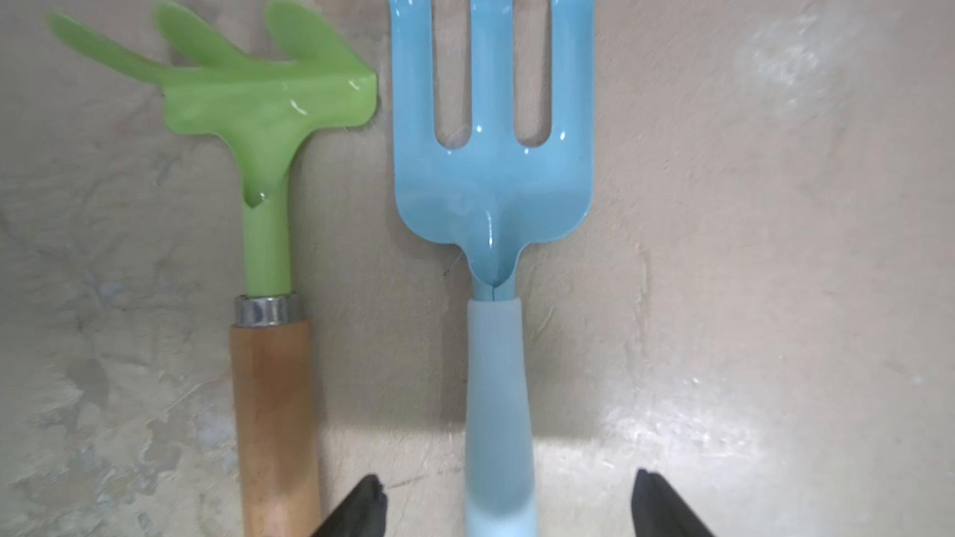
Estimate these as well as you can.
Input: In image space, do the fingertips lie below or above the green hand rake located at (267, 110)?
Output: The fingertips appear below the green hand rake located at (267, 110) in the photo.
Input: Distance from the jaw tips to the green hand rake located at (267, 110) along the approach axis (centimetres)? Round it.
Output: Moving straight along its axis, the tool tip reaches the level of the green hand rake located at (267, 110) after 7 centimeters.
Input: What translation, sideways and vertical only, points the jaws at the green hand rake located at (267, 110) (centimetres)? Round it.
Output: To line the gripper up with the green hand rake located at (267, 110), it should move 8 centimeters left and 8 centimeters up.
